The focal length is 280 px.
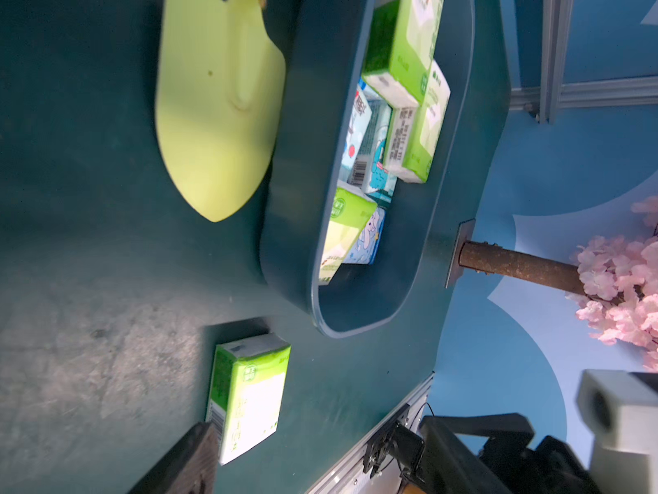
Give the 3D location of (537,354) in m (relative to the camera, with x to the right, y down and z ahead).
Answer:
(0.527, 0.256, 0.700)

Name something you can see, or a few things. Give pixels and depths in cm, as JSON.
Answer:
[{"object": "storage box", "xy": [299, 149], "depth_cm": 16.4}]

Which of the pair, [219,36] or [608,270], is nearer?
[219,36]

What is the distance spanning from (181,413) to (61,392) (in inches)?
2.84

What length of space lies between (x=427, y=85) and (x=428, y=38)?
1.06 inches

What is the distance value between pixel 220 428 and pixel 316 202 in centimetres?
15.6

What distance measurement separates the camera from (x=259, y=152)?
17.4 cm

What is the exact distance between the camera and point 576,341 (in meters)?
0.660

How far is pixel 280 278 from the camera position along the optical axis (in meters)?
0.173

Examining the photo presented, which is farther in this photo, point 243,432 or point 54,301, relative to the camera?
point 243,432

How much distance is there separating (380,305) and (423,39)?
7.65 inches

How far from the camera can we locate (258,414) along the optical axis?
19.6cm

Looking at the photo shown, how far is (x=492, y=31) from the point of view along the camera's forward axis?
1.613 ft

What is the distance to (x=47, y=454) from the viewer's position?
0.403ft

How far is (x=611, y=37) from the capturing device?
1.812ft

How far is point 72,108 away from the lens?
109mm

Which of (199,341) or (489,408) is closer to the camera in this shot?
(199,341)

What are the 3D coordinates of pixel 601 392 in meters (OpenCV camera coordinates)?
(0.147, 0.073, 0.148)
